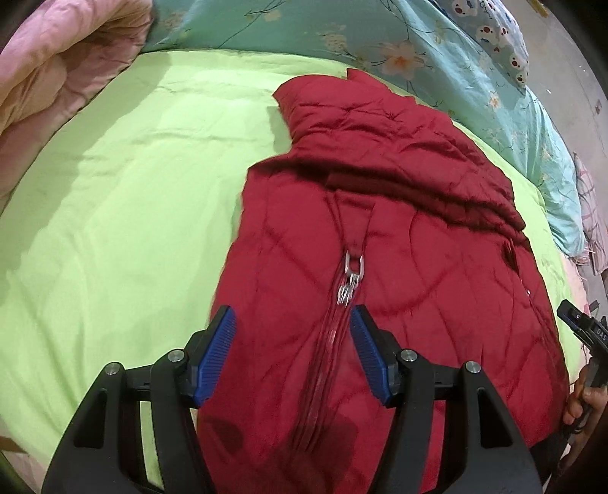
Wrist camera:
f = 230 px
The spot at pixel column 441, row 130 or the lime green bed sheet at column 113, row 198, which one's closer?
Pretty sure it's the lime green bed sheet at column 113, row 198.
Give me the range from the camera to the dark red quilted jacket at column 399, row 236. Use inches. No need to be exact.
8 inches.
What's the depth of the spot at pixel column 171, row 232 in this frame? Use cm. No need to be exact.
The depth is 18 centimeters.
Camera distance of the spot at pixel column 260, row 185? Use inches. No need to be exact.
That's 8 inches.
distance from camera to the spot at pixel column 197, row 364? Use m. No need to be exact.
Roughly 0.07 meters.
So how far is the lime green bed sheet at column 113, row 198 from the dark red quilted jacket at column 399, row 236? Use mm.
My estimate is 294 millimeters.
